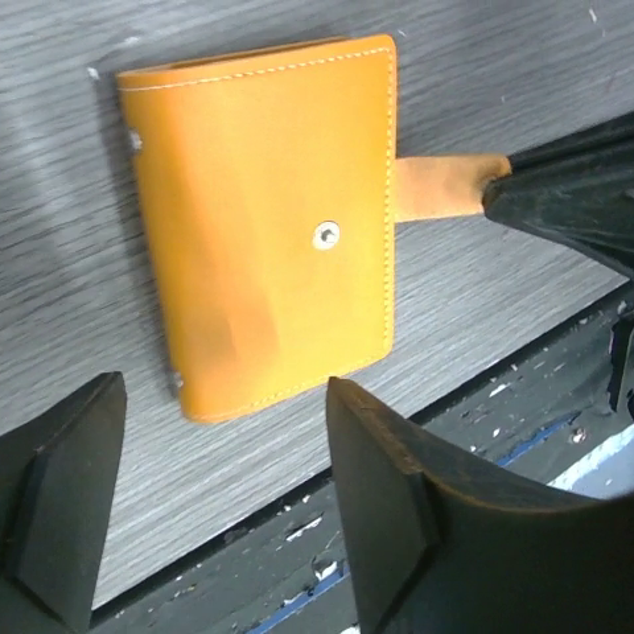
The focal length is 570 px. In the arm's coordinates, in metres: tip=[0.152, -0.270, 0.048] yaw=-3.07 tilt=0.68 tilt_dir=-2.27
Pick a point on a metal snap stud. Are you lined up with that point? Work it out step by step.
Metal snap stud: at (325, 238)
Spot straight below the gripper: (178, 349)
Gap right in the image ~ 0.043 m
Gap up in the image ~ 0.032 m
Image right, in the arm's axes = (cos(yaw), sin(yaw)) = (cos(-3.07), sin(-3.07)) = (-0.997, -0.072)
Image up, in the arm's axes = (-sin(yaw), cos(yaw)) = (0.072, -0.997)
Move = gap right * image right + gap up * image up = 0.043 * (-0.997, -0.072) + 0.032 * (0.072, -0.997) = (-0.041, -0.035) m
New position = tip + move = (0.152, -0.270) + (-0.041, -0.035) = (0.111, -0.305) m
Length of the move = sqrt((-0.041)**2 + (-0.035)**2) = 0.054 m
Lined up (within 0.02 m)? 0.054 >= 0.02, so no
